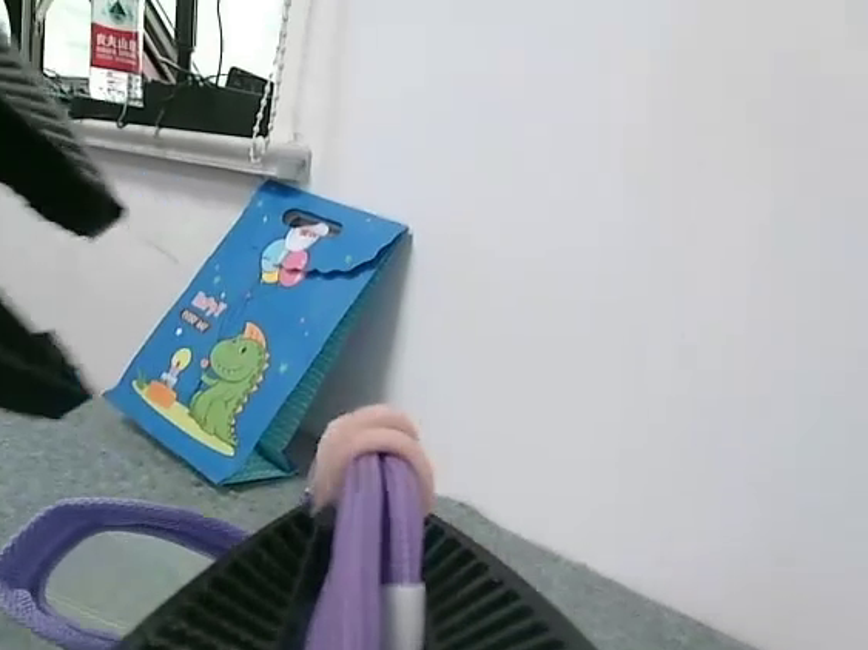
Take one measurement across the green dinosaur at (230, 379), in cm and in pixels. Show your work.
Actual size ≈ 10.4 cm
Edge pixels: (209, 434), (252, 323)
Apparent size = √((252 - 209)² + (434 - 323)²) = 119 px
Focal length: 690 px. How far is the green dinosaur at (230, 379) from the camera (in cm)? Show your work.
Distance = focal length × actual size / apparent size = 690 × 10.4 / 119 = 60.3 cm
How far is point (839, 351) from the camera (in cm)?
42.6
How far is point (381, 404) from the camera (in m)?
0.641
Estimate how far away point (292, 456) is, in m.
0.637
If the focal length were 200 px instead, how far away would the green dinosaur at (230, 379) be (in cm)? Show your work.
Distance = focal length × actual size / apparent size = 200 × 10.4 / 119 = 17.5 cm
